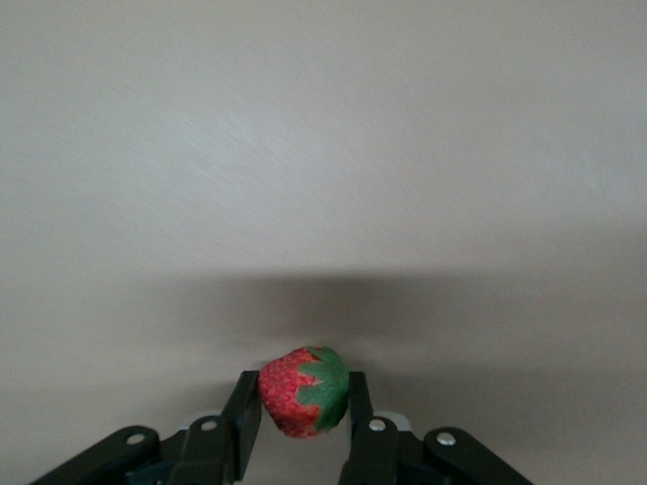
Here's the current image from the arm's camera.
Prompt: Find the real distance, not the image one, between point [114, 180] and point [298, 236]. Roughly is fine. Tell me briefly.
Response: Roughly 8 cm.

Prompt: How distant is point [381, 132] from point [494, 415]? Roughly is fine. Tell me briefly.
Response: About 14 cm, straight-line.

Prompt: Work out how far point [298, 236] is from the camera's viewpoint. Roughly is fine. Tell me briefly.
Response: Estimated at 18 cm.

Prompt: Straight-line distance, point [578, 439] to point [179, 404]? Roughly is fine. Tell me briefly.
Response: Best guess: 19 cm.

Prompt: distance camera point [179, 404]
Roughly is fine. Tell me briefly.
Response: Roughly 17 cm.

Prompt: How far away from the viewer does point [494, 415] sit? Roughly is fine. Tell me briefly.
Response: Looks like 19 cm.

